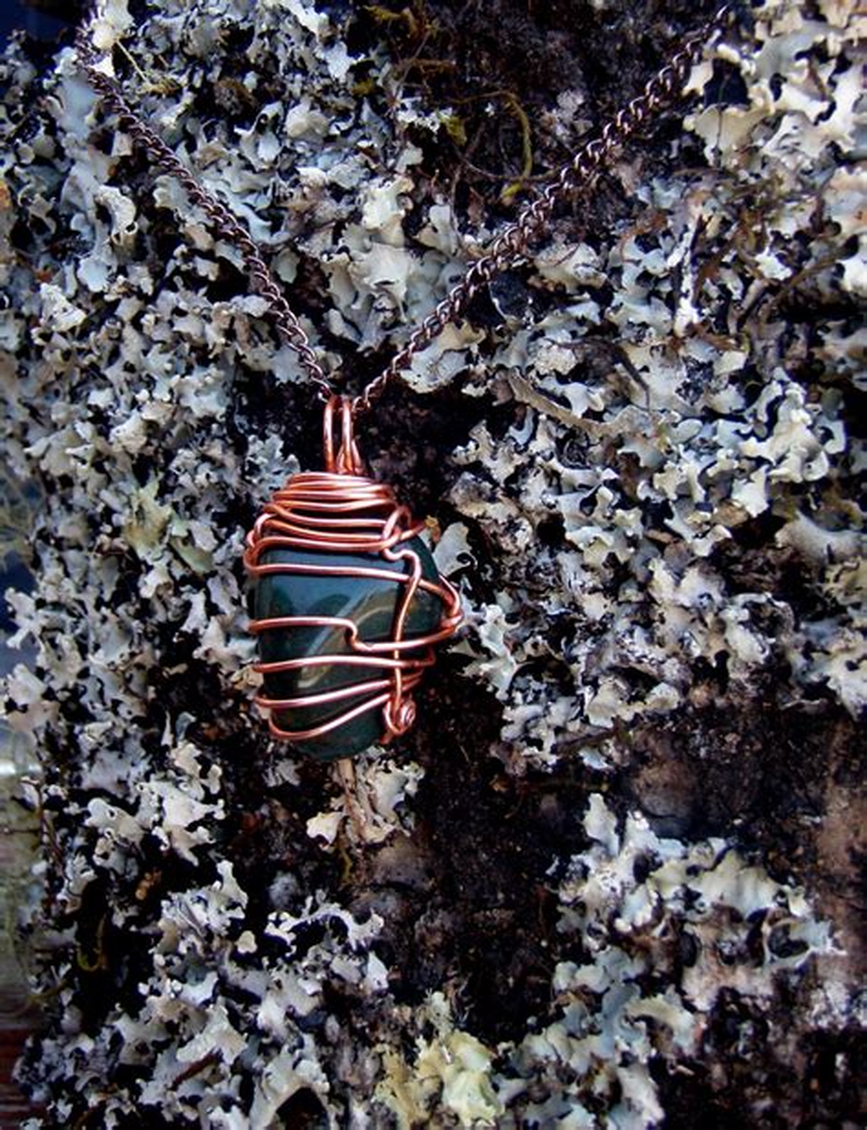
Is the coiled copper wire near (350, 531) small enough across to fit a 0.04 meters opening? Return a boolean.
true

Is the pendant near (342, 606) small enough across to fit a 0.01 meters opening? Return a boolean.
false

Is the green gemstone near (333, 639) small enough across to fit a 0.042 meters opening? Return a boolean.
true

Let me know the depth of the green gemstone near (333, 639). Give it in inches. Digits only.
8.0

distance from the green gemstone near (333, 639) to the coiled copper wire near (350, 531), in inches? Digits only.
0.5

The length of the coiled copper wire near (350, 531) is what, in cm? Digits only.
3.8

